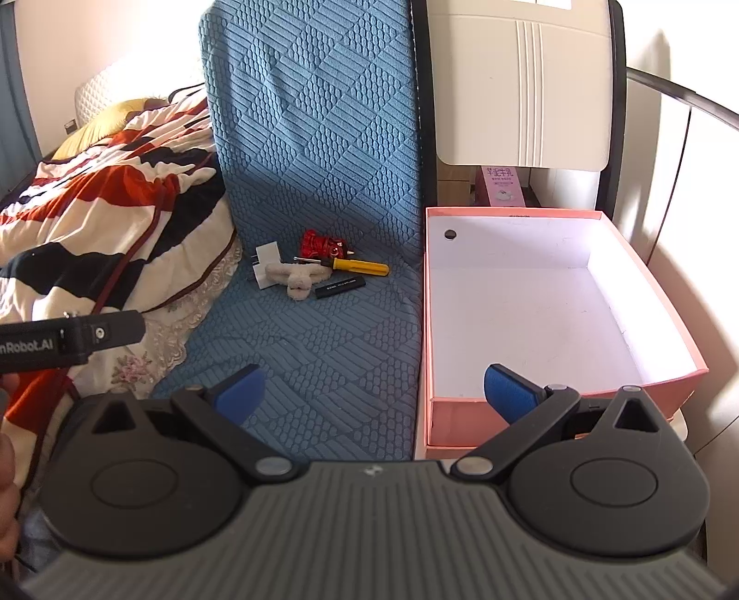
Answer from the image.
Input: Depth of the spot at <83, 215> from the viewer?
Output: Approximately 15.9 inches.
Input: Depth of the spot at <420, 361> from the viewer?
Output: Approximately 16.9 inches.
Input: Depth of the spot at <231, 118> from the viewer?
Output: Approximately 19.3 inches.
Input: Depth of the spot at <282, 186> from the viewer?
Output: Approximately 21.9 inches.
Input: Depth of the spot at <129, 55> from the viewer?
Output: Approximately 45.7 inches.
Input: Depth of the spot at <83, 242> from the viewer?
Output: Approximately 15.2 inches.
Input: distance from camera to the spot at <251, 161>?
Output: Approximately 21.0 inches.
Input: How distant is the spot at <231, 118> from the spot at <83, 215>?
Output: Approximately 11.9 inches.
